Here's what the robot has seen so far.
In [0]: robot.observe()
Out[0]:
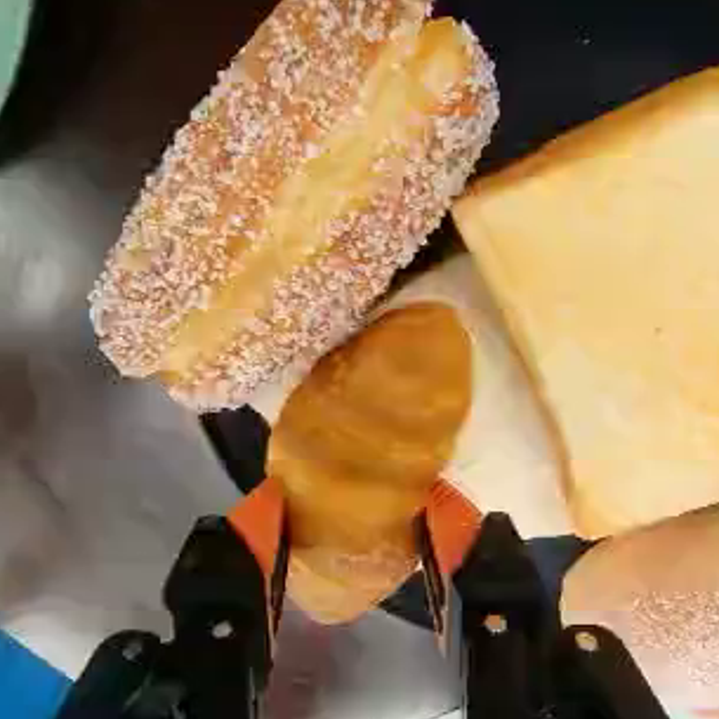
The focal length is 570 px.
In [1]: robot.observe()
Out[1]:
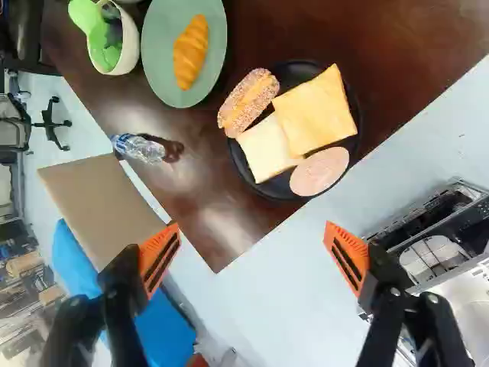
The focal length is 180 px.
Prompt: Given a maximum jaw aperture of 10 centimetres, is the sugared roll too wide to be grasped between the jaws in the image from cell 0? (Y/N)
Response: N

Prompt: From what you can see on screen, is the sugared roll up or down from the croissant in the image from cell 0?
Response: Up

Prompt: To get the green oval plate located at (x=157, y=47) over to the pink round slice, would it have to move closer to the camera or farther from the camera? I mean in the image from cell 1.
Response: Closer

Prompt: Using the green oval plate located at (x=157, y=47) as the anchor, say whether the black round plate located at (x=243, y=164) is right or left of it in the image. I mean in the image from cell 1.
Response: Right

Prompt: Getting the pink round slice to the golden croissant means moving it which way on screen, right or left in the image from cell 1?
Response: Left

